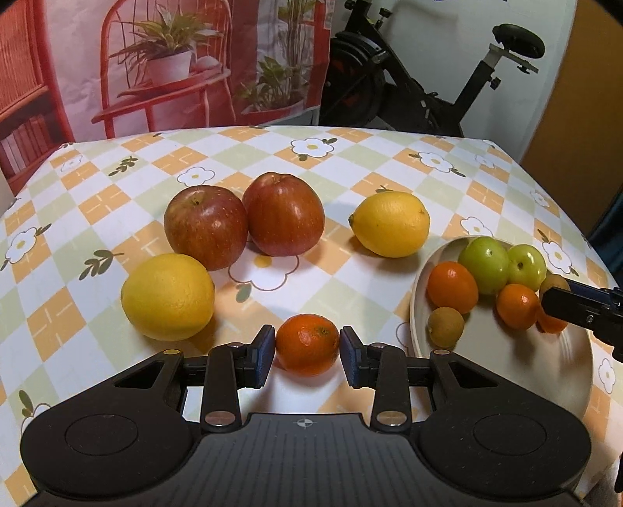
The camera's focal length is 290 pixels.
distance from camera to the spot at (x=57, y=304) (inches)? Answer in a sentence. -> The spot at (x=57, y=304) lies at roughly 7.2 inches from the camera.
Which is closer: the spot at (x=272, y=417), the spot at (x=469, y=130)? Answer in a sentence. -> From the camera's viewpoint, the closer of the spot at (x=272, y=417) and the spot at (x=469, y=130) is the spot at (x=272, y=417).
Can you tell how far the spot at (x=420, y=227) is from the camera (inches)? Answer in a sentence. -> The distance from the camera to the spot at (x=420, y=227) comes out to 8.4 inches.
I want to know how far the spot at (x=164, y=31) is from the spot at (x=272, y=417). In inches, please. Answer in a sentence. -> The direct distance between the spot at (x=164, y=31) and the spot at (x=272, y=417) works out to 34.3 inches.
closer one? the spot at (x=72, y=201) / the spot at (x=164, y=31)
Answer in a sentence. -> Between the spot at (x=72, y=201) and the spot at (x=164, y=31), the one more in the foreground is the spot at (x=72, y=201).
